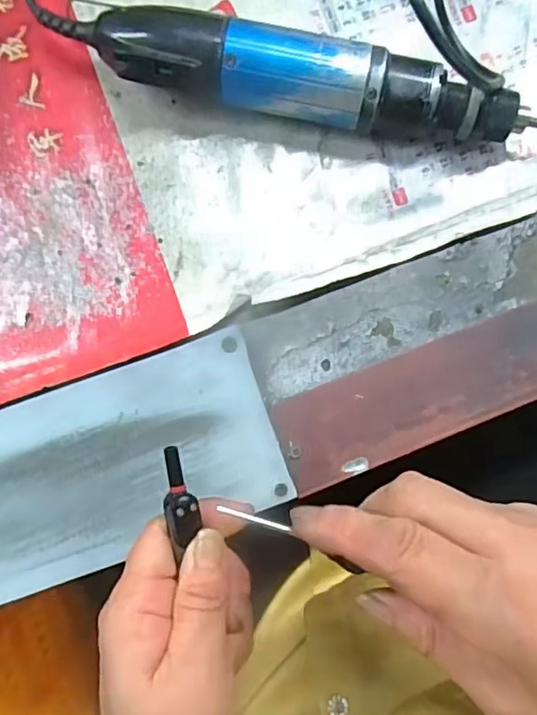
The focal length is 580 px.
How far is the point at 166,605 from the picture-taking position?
9.25 inches

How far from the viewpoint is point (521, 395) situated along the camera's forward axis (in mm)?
296

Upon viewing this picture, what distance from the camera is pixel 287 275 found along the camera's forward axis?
304 mm

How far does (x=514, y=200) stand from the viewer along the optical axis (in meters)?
0.306

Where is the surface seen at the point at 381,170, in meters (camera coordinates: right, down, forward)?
(0.061, -0.100, 0.310)

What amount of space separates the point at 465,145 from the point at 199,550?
24.9 centimetres

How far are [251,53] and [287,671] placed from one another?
0.329 m

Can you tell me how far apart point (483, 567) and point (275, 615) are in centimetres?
22.9

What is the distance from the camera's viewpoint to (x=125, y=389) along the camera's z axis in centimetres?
29.7

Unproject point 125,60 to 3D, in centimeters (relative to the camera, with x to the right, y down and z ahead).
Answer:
(-6.9, -14.4, 28.7)

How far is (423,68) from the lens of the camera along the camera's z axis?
0.278 m

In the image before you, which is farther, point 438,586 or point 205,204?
point 205,204

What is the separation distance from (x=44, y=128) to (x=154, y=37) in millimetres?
80

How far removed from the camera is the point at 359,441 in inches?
11.67

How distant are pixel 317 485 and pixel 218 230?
0.144 meters

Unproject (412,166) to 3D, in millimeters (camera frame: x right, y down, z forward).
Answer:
(78, -103, 311)

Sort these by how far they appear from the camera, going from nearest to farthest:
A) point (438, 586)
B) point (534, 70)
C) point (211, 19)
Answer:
point (438, 586)
point (211, 19)
point (534, 70)

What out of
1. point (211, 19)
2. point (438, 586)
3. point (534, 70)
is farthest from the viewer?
point (534, 70)

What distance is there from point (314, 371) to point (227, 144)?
0.132 metres

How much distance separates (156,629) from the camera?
22.7 centimetres

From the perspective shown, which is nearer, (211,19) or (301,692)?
(211,19)

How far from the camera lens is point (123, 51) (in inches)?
11.21
